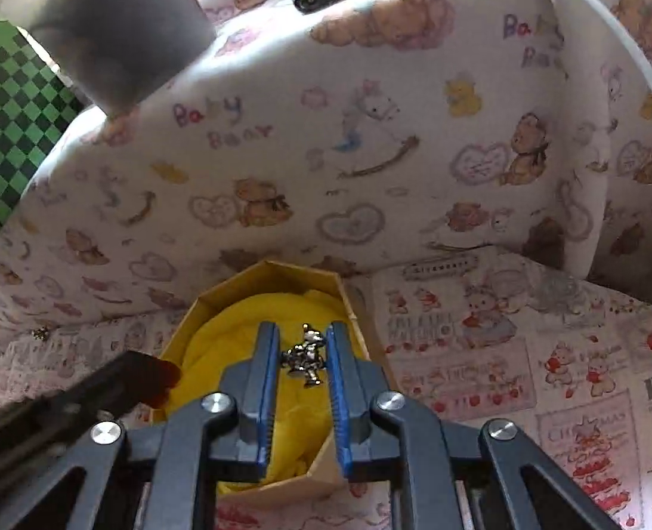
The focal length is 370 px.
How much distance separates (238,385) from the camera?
0.298 feet

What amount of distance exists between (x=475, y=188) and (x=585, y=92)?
0.234ft

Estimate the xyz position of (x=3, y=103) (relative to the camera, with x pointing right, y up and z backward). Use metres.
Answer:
(-0.218, 0.106, -0.157)

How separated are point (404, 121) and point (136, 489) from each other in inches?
5.75

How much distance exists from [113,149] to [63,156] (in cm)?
4.5

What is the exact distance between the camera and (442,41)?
10.5 cm

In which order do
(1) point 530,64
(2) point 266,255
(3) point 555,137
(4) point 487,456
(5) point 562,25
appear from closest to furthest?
(4) point 487,456, (5) point 562,25, (1) point 530,64, (3) point 555,137, (2) point 266,255

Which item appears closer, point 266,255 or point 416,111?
point 416,111

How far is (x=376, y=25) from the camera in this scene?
0.102 m

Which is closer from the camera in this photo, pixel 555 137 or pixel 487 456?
pixel 487 456

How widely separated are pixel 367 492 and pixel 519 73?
0.604 feet

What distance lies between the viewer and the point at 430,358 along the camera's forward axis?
0.174 m

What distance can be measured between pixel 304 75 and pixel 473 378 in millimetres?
151

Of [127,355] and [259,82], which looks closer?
[259,82]

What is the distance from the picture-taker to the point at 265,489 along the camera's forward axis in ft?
0.389

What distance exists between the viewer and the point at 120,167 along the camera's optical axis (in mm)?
154

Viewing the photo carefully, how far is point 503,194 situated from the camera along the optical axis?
0.164m

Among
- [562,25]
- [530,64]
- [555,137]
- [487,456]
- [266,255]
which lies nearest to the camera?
[487,456]

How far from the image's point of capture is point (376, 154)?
0.472 ft

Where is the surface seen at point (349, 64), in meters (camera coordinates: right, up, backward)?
(0.009, 0.069, -0.113)

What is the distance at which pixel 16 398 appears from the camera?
0.278m

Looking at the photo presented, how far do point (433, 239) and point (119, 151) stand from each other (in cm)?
16.9

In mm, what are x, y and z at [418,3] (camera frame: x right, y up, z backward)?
(32, 85, -95)
